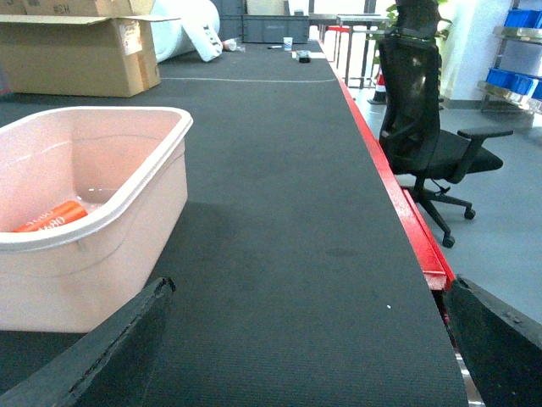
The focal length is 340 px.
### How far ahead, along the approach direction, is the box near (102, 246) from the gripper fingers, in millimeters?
It's 151mm.

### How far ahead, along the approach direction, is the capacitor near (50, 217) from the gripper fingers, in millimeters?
It's 292mm.

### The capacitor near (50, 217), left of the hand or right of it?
left

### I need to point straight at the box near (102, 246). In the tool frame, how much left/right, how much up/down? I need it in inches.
Move 6.2in left and 3.8in down.

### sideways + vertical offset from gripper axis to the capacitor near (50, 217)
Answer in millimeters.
Shift 305mm left and 155mm down.

